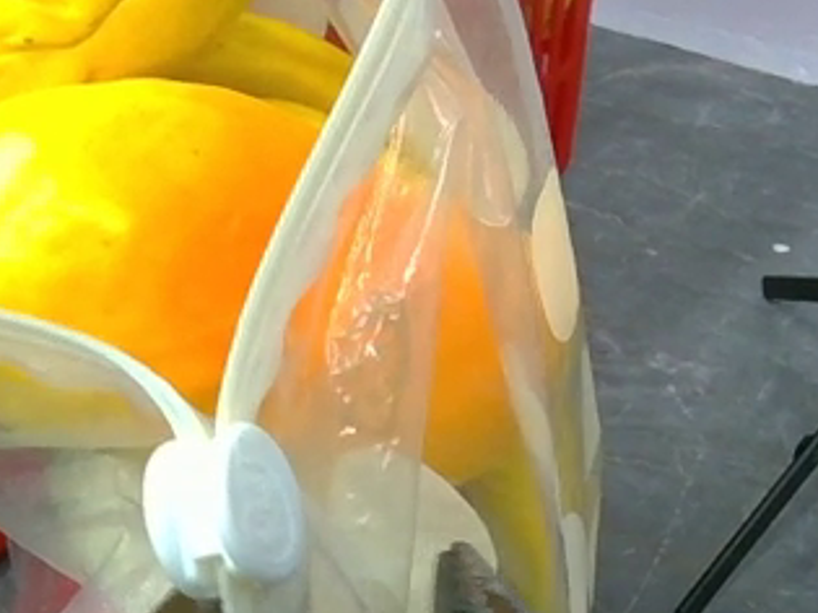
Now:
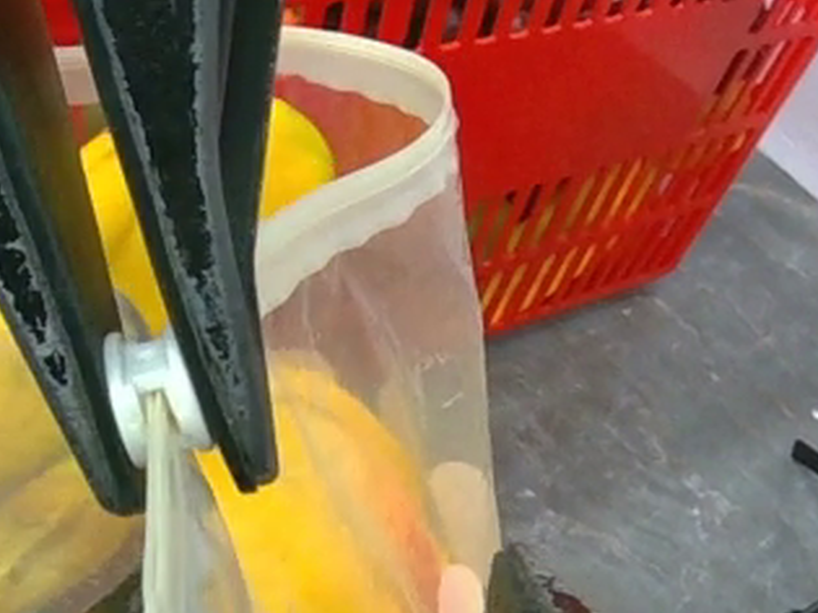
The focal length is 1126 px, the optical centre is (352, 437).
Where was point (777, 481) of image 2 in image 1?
[757, 327]
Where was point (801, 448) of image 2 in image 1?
[770, 282]
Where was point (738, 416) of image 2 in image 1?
[691, 280]
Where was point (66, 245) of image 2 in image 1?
moved
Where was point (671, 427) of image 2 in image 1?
[617, 316]
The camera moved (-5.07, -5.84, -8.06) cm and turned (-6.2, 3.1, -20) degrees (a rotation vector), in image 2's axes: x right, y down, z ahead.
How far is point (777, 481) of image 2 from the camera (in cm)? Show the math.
In image 1: (757, 327)
Lens distortion: small
With the camera's turn undone = (757, 327) rotated by (6.2, -3.1, 20) degrees = (728, 343)
Shift in y = 343 - 481 = -138 px
Pixels from centre = 343 - 437 = -94 px
Depth = (focal length · move down - pixels from centre · move ahead) / shift = (1126 · (-5.84) - (-94) · (-8.06)) / (-138) = (-6575.84 - 757.64) / (-138) = -7333.48 / (-138) = 53.1 cm
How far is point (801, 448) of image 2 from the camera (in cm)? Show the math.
In image 1: (770, 282)
Lens distortion: small
With the camera's turn undone = (770, 282) rotated by (6.2, -3.1, 20) degrees = (757, 305)
Shift in y = 305 - 448 = -143 px
Pixels from centre = 305 - 437 = -132 px
Depth = (focal length · move down - pixels from centre · move ahead) / shift = (1126 · (-5.84) - (-132) · (-8.06)) / (-143) = (-6575.84 - 1063.92) / (-143) = -7639.76 / (-143) = 53.4 cm
